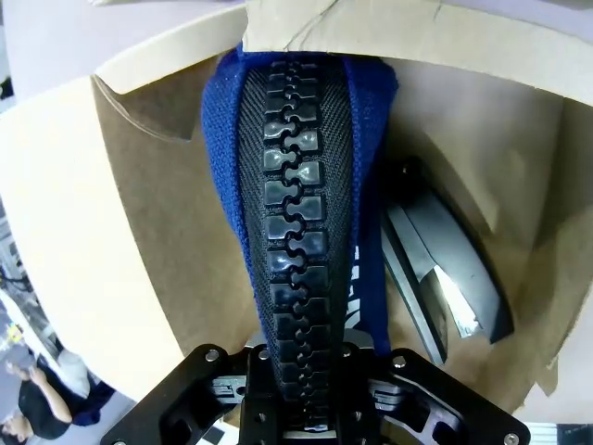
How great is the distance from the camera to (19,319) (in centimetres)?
132.1

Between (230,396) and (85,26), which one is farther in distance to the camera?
(85,26)

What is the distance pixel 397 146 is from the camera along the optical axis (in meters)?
0.161

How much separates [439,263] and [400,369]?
7.7 cm

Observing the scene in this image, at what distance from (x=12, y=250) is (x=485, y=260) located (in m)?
1.781

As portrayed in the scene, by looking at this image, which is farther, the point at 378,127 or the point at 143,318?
the point at 143,318

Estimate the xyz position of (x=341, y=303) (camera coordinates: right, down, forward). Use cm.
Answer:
(1.1, 1.8, 8.2)

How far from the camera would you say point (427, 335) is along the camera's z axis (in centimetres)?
17.6

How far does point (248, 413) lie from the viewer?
8.4cm

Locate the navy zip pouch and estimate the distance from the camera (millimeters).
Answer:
(297, 204), 72 millimeters

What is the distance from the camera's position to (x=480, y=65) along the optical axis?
6.2 cm

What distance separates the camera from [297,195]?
7.2 cm

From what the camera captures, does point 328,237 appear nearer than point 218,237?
Yes

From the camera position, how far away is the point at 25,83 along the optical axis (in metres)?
0.249

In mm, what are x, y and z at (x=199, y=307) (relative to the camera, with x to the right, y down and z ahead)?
(-58, 46, 193)

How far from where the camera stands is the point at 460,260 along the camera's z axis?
15.2 cm

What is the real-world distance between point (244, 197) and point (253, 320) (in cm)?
19.9

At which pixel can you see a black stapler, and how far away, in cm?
(443, 277), 16.5 cm

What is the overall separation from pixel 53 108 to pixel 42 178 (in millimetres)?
53
